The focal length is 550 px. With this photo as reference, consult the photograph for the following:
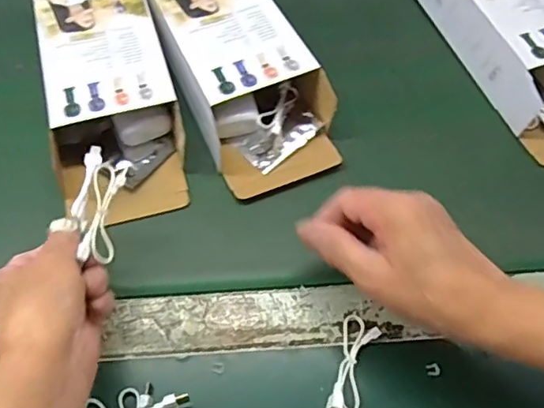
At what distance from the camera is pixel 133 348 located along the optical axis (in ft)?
1.220

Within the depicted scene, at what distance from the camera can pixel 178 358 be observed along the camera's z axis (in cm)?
36.5

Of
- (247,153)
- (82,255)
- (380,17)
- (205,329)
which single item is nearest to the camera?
(82,255)

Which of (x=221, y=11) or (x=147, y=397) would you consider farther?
(x=221, y=11)

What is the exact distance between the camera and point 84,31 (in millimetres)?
453

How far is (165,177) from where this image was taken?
1.451 ft

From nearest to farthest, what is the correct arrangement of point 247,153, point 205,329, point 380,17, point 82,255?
point 82,255
point 205,329
point 247,153
point 380,17

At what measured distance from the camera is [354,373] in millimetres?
362

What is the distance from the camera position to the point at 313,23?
2.039ft

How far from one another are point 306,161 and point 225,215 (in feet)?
0.264

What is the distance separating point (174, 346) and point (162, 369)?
2.0 cm

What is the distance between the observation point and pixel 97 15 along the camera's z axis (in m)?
0.464

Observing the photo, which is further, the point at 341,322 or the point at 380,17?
the point at 380,17

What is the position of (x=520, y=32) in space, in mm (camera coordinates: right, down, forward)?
(210, -146, 472)

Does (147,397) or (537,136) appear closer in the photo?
(147,397)

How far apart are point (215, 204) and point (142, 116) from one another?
0.093 metres

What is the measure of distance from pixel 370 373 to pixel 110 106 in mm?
268

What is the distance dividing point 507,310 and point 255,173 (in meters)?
0.218

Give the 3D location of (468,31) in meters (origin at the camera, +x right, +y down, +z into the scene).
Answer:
(0.179, -0.157, 0.504)

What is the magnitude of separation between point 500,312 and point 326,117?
21.9cm

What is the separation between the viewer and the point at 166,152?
0.454 m

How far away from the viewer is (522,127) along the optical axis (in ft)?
1.564

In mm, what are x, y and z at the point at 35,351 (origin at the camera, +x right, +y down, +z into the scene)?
(-114, 71, 265)
